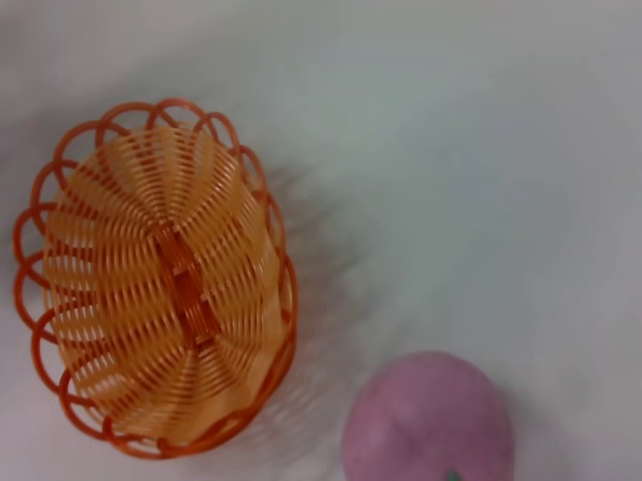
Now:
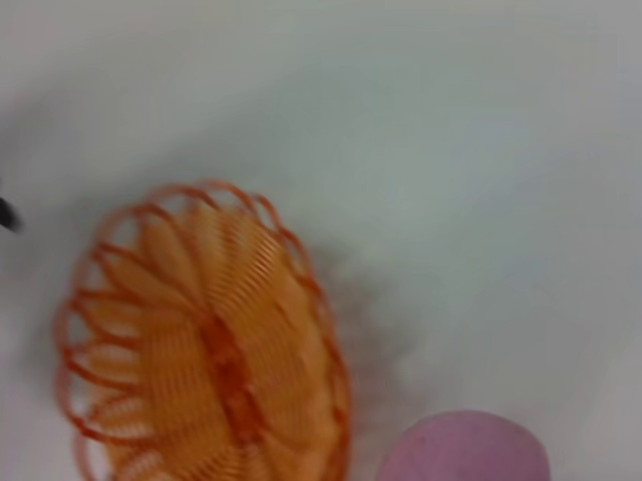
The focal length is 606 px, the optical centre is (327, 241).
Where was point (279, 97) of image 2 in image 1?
[240, 23]
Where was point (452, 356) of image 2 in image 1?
[397, 268]
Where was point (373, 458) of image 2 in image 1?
[319, 359]
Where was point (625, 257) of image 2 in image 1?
[561, 178]
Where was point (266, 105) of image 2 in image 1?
[227, 30]
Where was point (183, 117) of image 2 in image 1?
[143, 40]
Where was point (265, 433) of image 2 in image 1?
[217, 336]
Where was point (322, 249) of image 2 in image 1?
[278, 170]
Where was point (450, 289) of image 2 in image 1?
[398, 207]
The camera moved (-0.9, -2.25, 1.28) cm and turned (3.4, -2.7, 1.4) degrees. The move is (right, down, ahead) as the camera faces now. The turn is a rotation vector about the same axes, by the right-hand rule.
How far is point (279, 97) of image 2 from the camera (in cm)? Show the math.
Match in image 1: (240, 23)
Lens distortion: small
With the camera's turn undone = (240, 23) rotated by (-3.4, 2.7, -1.4) degrees = (266, 66)
Disparity in y = 66 - 97 = -31 px
Pixels from centre = 66 - 241 = -175 px
Depth = (focal length × move down - pixels from centre × move ahead) / disparity = (606 × (-2.25) - (-175) × 1.28) / (-31) = (-1363.5 - (-224)) / (-31) = -1139.5 / (-31) = 36.8 cm
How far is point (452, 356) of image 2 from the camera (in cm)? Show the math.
Match in image 1: (397, 268)
Lens distortion: small
With the camera's turn undone = (397, 268) rotated by (-3.4, 2.7, -1.4) degrees = (428, 302)
Disparity in y = 302 - 356 = -54 px
Pixels from centre = 302 - 241 = 61 px
Depth = (focal length × move down - pixels from centre × move ahead) / disparity = (606 × (-2.25) - 61 × 1.28) / (-54) = (-1363.5 - 78.08) / (-54) = -1441.58 / (-54) = 26.7 cm
